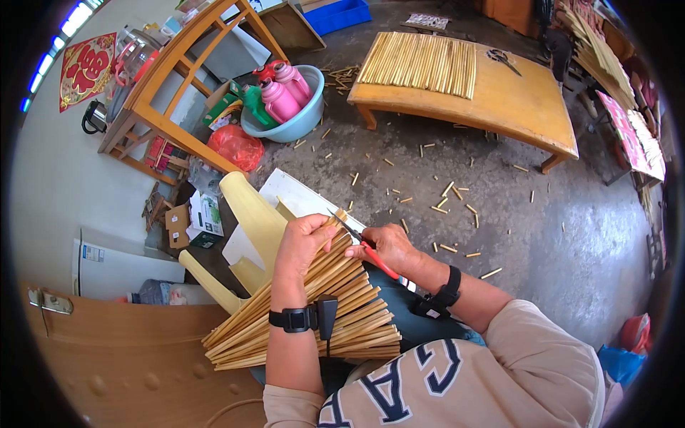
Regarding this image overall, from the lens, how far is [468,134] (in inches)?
33.18

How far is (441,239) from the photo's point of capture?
769 millimetres

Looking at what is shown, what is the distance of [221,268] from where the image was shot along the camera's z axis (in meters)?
1.023

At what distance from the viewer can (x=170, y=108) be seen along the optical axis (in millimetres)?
588

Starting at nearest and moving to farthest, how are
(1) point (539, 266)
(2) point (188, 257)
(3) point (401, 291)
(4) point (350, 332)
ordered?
(4) point (350, 332)
(3) point (401, 291)
(2) point (188, 257)
(1) point (539, 266)

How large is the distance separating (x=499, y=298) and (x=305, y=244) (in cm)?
31.5

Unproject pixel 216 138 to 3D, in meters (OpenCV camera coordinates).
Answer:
(-0.618, -0.350, 0.889)

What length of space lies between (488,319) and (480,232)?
55.4 centimetres

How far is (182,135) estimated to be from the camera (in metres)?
0.660

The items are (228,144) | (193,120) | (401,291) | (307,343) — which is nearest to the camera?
(307,343)

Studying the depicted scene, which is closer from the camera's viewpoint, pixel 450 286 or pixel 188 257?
pixel 450 286

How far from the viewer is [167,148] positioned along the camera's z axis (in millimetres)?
1143

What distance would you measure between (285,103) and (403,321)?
3.115 feet

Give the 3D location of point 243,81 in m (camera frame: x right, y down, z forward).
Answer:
(-0.854, -1.101, 1.485)

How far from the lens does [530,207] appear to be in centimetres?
68.5

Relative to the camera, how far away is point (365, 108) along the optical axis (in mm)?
815

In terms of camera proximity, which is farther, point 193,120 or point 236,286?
point 193,120

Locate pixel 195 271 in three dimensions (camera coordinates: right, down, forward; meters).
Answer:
(-0.360, 0.146, 0.428)

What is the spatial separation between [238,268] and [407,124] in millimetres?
930

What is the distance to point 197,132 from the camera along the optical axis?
1.582 m

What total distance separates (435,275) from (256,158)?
1.053 metres

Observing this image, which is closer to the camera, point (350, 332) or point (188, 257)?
point (350, 332)

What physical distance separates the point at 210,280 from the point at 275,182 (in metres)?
0.433
